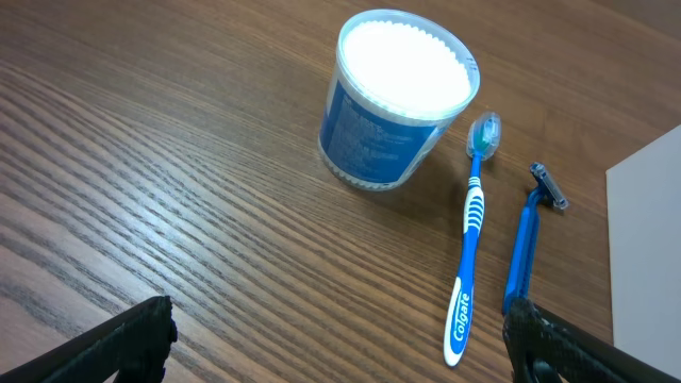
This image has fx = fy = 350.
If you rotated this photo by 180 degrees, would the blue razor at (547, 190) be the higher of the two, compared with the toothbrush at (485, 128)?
Yes
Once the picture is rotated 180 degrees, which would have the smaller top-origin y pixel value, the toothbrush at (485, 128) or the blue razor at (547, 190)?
The blue razor
